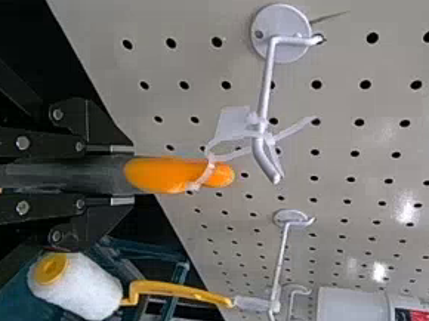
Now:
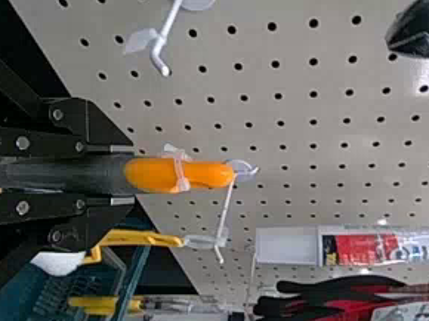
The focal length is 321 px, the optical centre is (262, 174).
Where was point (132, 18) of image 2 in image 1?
[203, 65]
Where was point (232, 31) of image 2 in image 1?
[317, 86]
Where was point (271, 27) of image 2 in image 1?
[364, 85]
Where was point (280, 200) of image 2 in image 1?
[331, 248]
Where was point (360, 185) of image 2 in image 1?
[425, 243]
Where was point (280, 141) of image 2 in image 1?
[345, 196]
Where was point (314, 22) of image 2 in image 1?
[417, 84]
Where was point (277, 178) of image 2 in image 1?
[333, 229]
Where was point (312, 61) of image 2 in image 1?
[404, 122]
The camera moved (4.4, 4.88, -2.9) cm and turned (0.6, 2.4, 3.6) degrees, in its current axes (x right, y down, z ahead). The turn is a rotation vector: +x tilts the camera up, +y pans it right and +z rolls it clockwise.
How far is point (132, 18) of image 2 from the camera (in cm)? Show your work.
Same point in image 1: (203, 65)
Lens distortion: small
Corrected for the turn = (203, 65) rotated by (-0.6, -2.4, -3.6) degrees = (183, 72)
Disparity in y = 72 − 18 = 54 px
Pixels from centre = 72 − 174 = -102 px
Depth = (focal length × move down − pixels from centre × move ahead) ÷ disparity = (321 × 4.88 − (-102) × (-2.9)) ÷ 54 = (1566.48 − 295.8) ÷ 54 = 1270.68 ÷ 54 = 23.5 cm
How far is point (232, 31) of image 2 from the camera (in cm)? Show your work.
Same point in image 1: (317, 86)
Lens distortion: small
Corrected for the turn = (317, 86) rotated by (-0.6, -2.4, -3.6) degrees = (298, 87)
Disparity in x = 298 − 232 = 66 px
Pixels from centre = 298 − 262 = 36 px
Depth = (focal length × move right − pixels from centre × move ahead) ÷ disparity = (321 × 4.4 − 36 × (-2.9)) ÷ 66 = (1412.4 − (-104.4)) ÷ 66 = 1516.8 ÷ 66 = 23.0 cm
